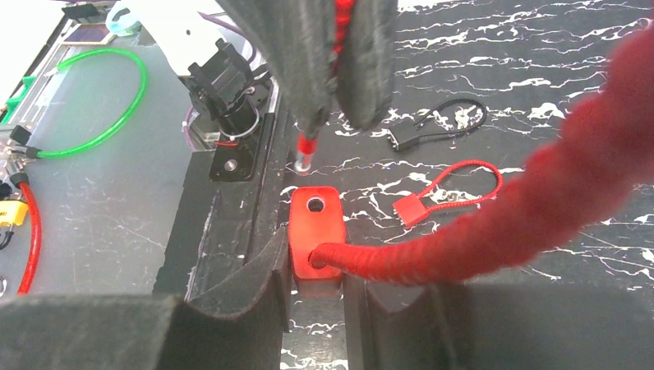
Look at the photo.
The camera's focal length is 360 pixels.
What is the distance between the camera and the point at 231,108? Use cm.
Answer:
roughly 50.0 cm
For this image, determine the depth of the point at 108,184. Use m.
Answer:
roughly 0.573 m
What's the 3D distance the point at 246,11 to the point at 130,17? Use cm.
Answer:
roughly 81.9 cm
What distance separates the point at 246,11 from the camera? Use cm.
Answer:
roughly 9.0 cm
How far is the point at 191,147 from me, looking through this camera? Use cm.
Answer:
roughly 57.4 cm
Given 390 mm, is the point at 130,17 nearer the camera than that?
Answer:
no
